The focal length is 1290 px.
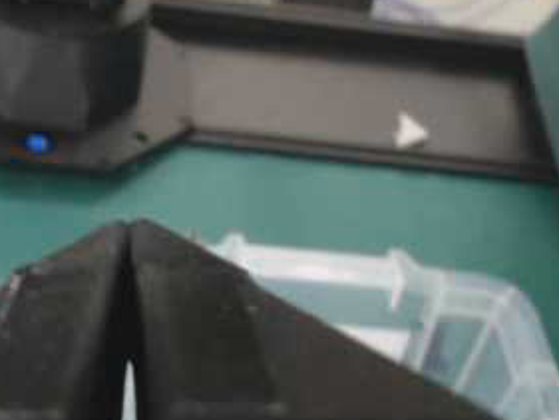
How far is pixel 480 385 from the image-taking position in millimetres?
593

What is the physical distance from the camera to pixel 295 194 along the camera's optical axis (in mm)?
857

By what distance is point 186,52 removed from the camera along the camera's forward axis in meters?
0.948

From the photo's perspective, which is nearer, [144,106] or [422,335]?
[422,335]

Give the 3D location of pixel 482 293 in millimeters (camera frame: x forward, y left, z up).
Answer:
(574, -87, -36)

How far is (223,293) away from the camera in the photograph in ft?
0.401

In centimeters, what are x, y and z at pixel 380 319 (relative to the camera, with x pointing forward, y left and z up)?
(58.6, -4.5, -4.9)

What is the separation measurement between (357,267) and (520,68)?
48.9cm

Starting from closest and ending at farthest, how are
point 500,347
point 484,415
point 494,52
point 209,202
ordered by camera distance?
1. point 484,415
2. point 500,347
3. point 209,202
4. point 494,52

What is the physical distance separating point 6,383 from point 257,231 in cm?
72.2

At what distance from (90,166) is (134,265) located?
0.670 m

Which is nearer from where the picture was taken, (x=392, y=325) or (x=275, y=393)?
(x=275, y=393)

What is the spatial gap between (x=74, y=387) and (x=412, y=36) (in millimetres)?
917

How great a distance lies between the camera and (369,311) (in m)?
0.583

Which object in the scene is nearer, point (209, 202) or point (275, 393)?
point (275, 393)

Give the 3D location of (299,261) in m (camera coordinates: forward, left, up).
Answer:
(0.572, -0.009, -0.023)

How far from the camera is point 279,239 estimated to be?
0.818m

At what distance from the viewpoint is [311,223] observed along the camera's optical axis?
83.7 centimetres

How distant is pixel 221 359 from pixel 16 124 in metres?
0.723

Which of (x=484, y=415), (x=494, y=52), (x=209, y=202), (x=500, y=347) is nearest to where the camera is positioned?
(x=484, y=415)

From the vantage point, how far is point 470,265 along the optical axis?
2.754ft

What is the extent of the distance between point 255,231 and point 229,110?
0.404 feet

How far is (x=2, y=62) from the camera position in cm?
79.0
